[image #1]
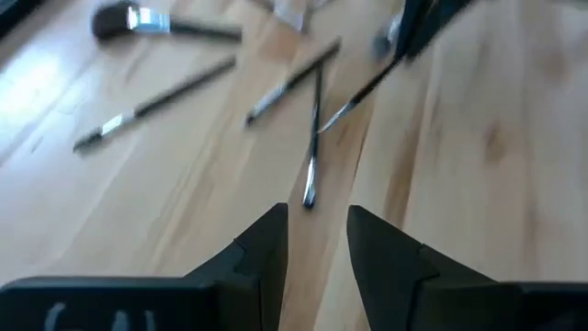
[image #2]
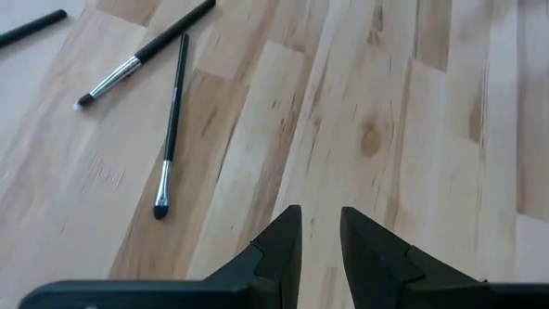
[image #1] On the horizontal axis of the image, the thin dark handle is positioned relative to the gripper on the left.
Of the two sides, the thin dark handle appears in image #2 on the left.
